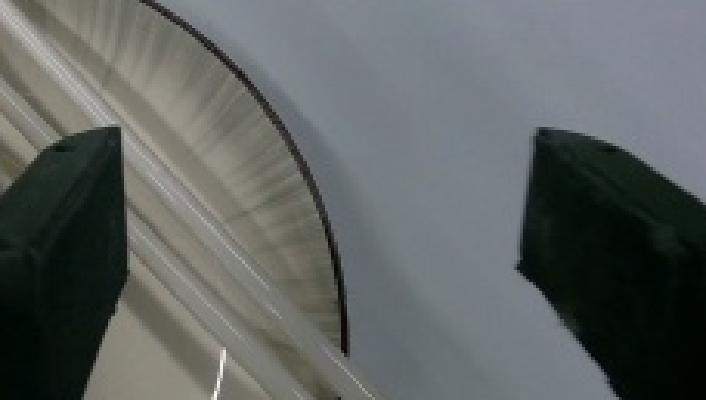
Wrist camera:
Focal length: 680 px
Depth estimate for the spot at (88, 398), please. Answer in mm. Roughly is fine. Answer: ~169 mm
Can you tell me whether the spot at (122, 23) or the spot at (487, 265) is closer to the camera? Answer: the spot at (122, 23)
Where along the depth axis is the spot at (360, 289), counting from the camera (mm)? Roughly is fine. Answer: ~194 mm
Is the spot at (373, 358) at less than 260 mm from the camera? Answer: yes
What's the range from the camera to the spot at (236, 274) (mm)? Roughly is fine. Answer: ~172 mm
